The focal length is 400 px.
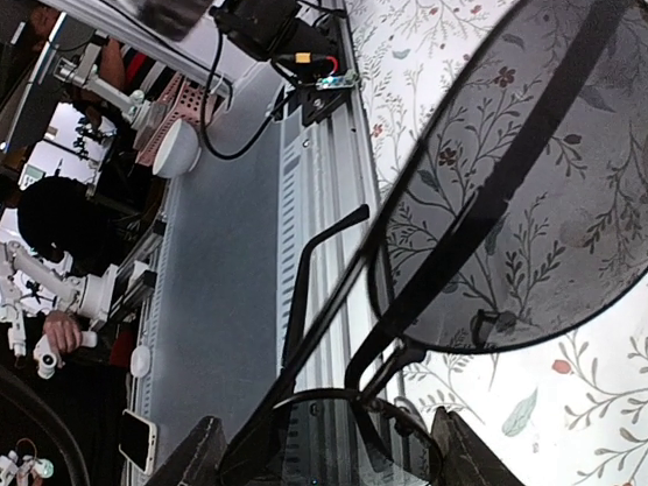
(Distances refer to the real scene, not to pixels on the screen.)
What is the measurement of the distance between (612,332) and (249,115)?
0.56 meters

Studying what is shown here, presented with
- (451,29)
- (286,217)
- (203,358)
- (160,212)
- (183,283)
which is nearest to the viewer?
(451,29)

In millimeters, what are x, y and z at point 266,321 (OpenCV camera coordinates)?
(-55, 75, 375)

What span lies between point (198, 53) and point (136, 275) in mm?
456

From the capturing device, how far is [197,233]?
59.6cm

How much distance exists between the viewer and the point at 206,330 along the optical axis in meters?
0.47

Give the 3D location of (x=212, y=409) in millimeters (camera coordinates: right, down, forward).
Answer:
(-122, 183, 399)

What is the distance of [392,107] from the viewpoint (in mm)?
345

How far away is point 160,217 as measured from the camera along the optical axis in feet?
2.63

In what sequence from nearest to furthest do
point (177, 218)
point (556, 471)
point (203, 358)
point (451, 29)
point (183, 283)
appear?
point (556, 471), point (451, 29), point (203, 358), point (183, 283), point (177, 218)

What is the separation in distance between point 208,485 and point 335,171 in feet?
1.09

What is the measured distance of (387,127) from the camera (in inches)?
13.38

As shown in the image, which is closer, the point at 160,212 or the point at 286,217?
the point at 286,217

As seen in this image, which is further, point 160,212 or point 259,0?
point 160,212

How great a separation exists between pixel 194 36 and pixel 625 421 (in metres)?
0.76

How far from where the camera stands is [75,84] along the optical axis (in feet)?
2.39

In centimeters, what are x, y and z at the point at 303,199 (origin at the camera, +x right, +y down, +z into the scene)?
(-2.0, -4.3, 39.8)

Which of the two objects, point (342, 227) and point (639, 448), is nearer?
point (639, 448)

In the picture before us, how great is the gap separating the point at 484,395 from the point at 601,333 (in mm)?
73

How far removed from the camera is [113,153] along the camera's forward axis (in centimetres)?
297.7

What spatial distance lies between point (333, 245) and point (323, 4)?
445mm

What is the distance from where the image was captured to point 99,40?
26.55 inches

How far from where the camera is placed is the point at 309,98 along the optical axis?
44.9 centimetres
